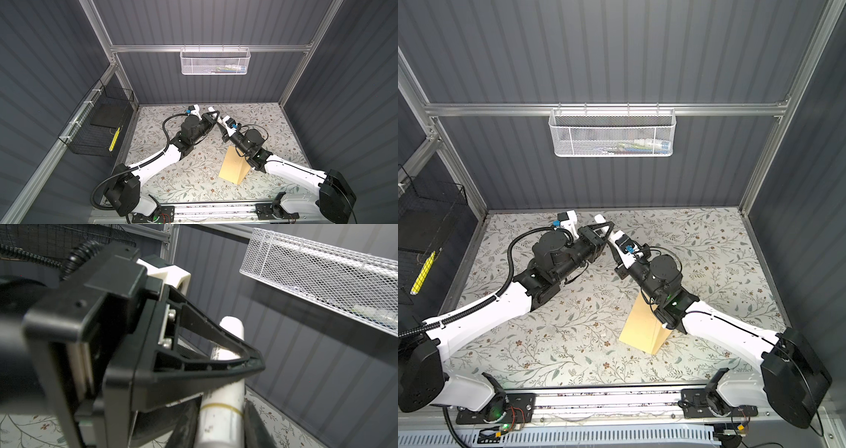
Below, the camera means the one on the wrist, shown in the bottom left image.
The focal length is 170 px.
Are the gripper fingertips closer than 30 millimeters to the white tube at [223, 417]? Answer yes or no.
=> Yes.
